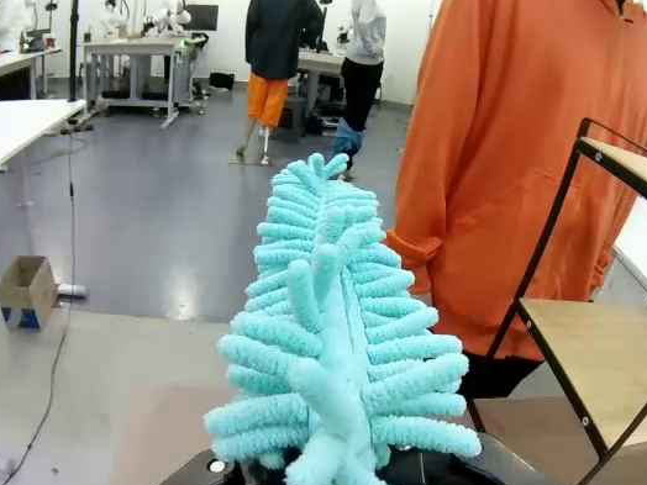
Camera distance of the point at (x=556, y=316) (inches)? 16.4
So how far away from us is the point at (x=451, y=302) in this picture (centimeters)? 70.6
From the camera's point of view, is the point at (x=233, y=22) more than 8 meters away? nope
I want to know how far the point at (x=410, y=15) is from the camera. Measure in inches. 186.7
